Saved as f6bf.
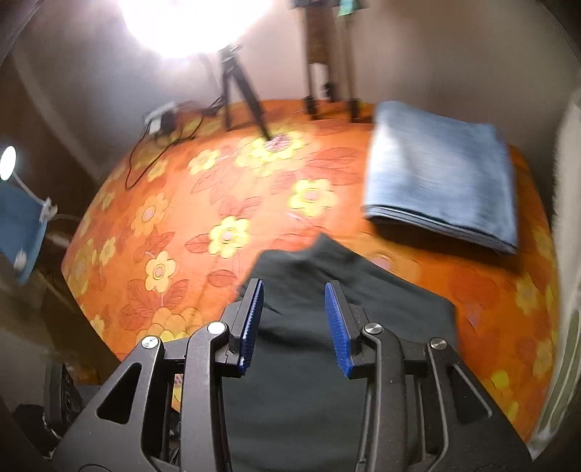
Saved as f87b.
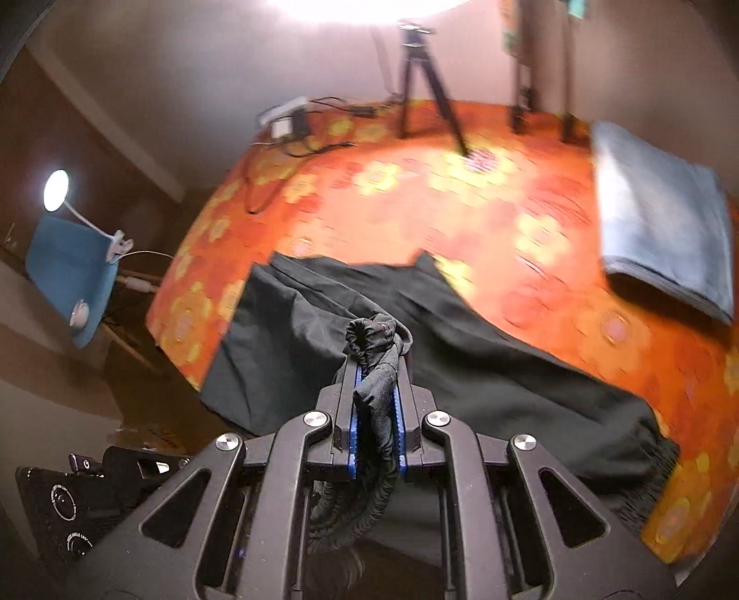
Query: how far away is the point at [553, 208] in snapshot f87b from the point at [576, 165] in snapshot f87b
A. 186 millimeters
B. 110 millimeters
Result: B. 110 millimeters
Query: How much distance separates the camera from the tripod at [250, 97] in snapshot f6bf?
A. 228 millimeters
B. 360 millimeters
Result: B. 360 millimeters
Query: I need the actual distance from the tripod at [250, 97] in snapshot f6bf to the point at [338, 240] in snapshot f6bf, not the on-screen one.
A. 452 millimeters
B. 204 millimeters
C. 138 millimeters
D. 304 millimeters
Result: D. 304 millimeters
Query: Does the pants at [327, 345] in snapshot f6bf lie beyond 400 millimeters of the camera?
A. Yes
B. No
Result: B. No
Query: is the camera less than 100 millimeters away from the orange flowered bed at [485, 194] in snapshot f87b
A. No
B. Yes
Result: A. No
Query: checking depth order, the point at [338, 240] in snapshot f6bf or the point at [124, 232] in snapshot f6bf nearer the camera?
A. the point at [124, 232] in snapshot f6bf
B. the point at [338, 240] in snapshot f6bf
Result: B. the point at [338, 240] in snapshot f6bf
